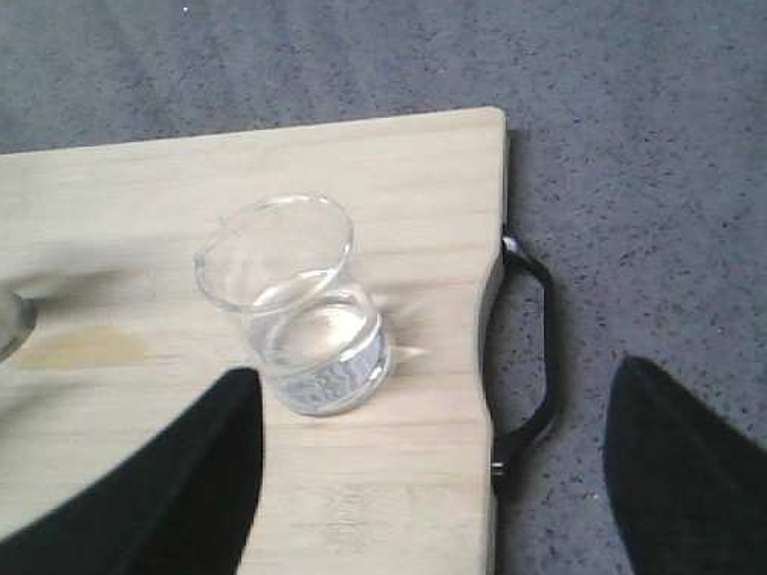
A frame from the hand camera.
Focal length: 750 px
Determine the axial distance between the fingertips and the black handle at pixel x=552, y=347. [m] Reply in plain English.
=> Projected onto the approach axis, the distance from the fingertips to the black handle at pixel x=552, y=347 comes to 0.131 m.
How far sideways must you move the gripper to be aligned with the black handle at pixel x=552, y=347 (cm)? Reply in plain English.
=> The left/right displacement of the black handle at pixel x=552, y=347 relative to the tool tip is 4.0 cm to the right.
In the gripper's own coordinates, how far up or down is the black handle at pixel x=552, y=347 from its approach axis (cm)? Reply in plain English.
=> The gripper's vertical error to the black handle at pixel x=552, y=347, expressed in its own frame, is 6.7 cm down.
